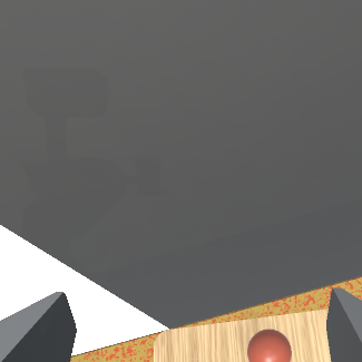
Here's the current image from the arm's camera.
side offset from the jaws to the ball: right 0.04 metres
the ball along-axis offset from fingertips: 0.14 metres
